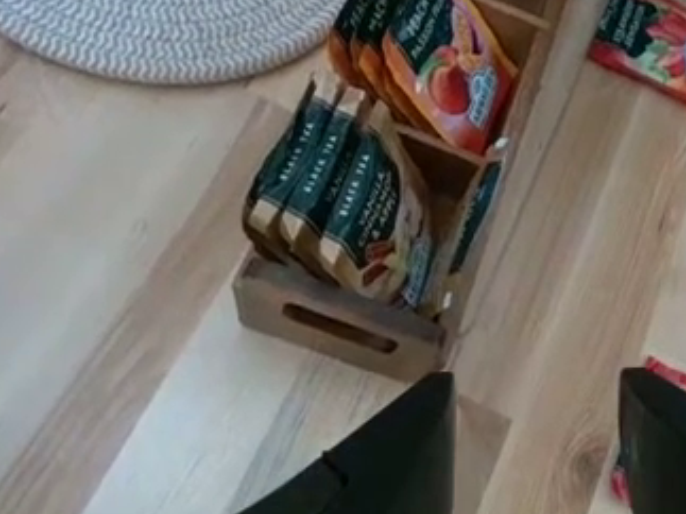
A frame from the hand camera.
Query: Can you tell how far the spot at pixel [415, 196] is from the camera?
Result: 263 mm.
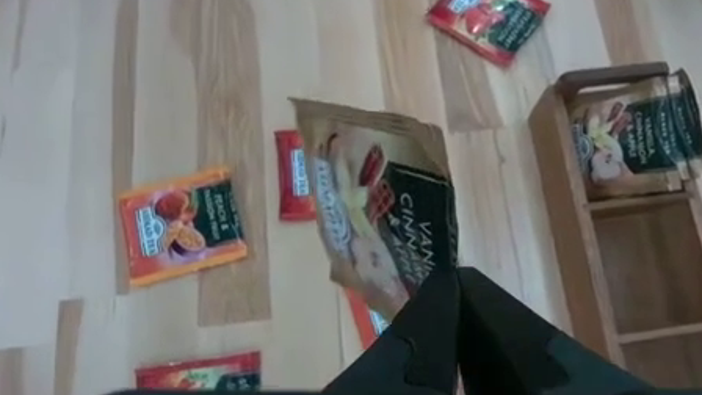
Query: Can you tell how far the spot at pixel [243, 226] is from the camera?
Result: 347 mm.
